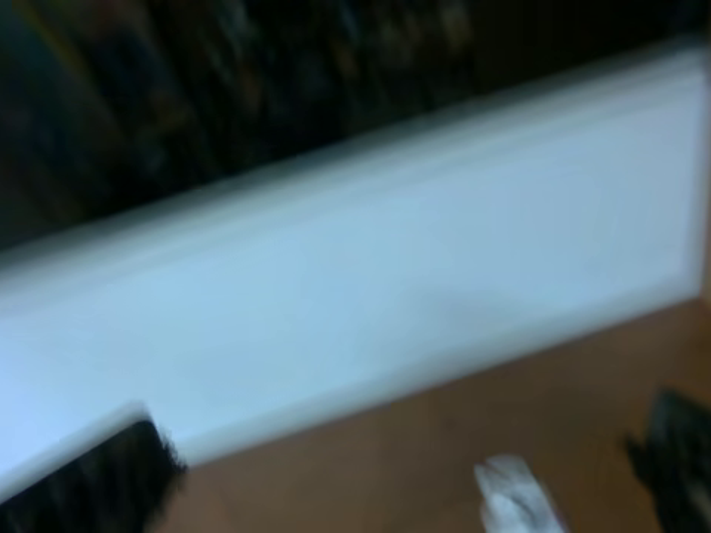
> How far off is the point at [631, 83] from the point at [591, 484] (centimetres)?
49.1 cm
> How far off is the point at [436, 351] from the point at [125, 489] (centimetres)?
70.4 cm
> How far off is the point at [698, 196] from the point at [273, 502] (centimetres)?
74.7 cm
